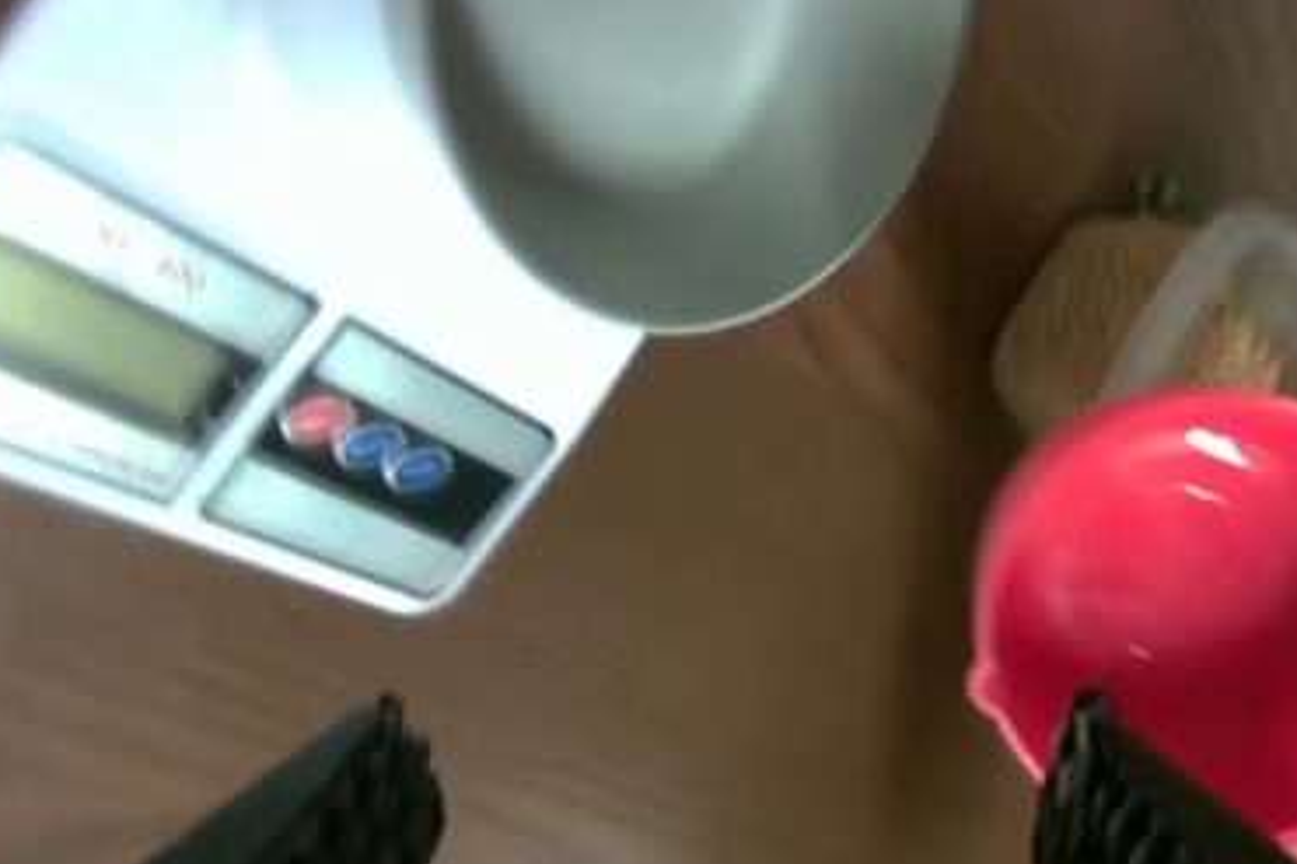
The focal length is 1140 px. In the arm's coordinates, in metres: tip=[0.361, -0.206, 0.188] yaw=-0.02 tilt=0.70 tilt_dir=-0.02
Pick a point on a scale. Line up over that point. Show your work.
Scale: at (173, 302)
Spot straight below the gripper: (153, 237)
Error right in the image ~ 0.000 m
Error up in the image ~ -0.014 m
Image right, in the arm's axes = (cos(yaw), sin(yaw)) = (cos(-0.02), sin(-0.02)) = (1.000, -0.020)
Image up, in the arm's axes = (-sin(yaw), cos(yaw)) = (0.020, 1.000)
Move = error right * image right + error up * image up = 0.000 * (1.000, -0.020) + (-0.014) * (0.020, 1.000) = (0.000, -0.014) m
New position = tip + move = (0.361, -0.206) + (0.000, -0.014) = (0.361, -0.220) m
Length of the move = sqrt(0.000**2 + (-0.014)**2) = 0.014 m
Already lined up (within 0.02 m)? 0.014 < 0.02, so yes
